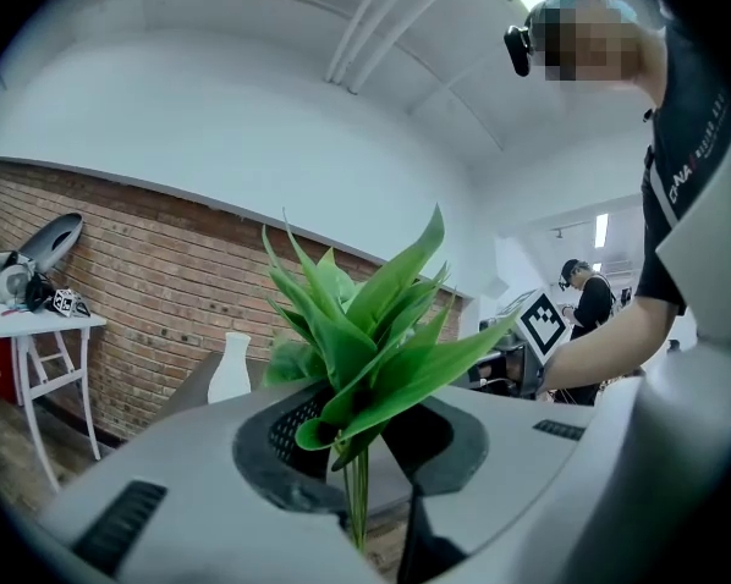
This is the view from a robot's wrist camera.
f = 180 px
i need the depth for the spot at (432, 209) 55.0 inches
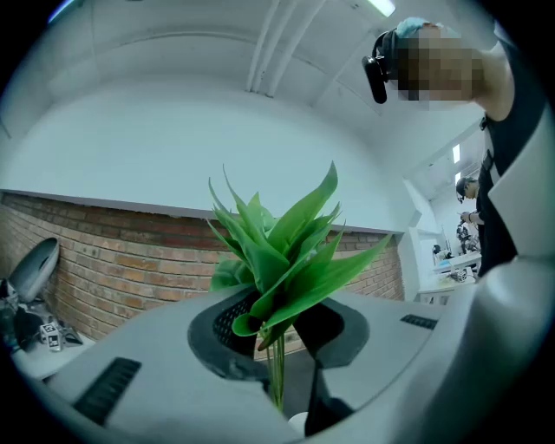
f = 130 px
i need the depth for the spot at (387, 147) 57.6 inches
